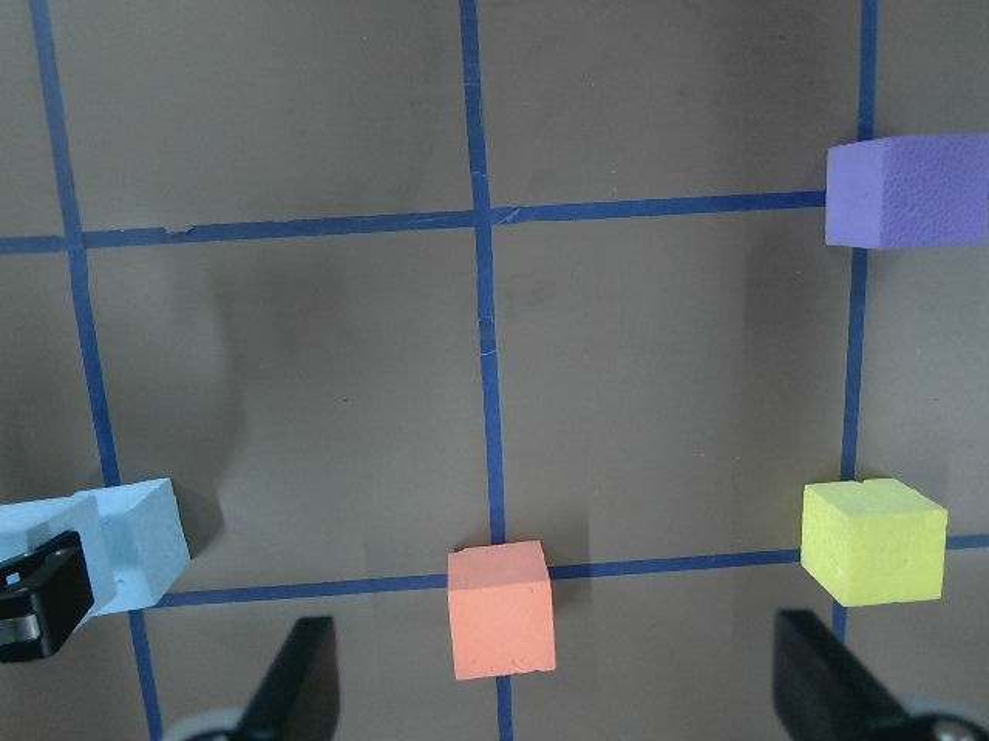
sideways offset of the pale blue block at pixel column 139, row 513 from fingertips (inches; count right as positive): -8.8
the orange cube at pixel column 499, row 595 lateral offset from jaws (inches; use signs: + is right): -0.5
approach-axis distance from fingertips to the pale blue block at pixel column 139, row 513 (inches): 10.1
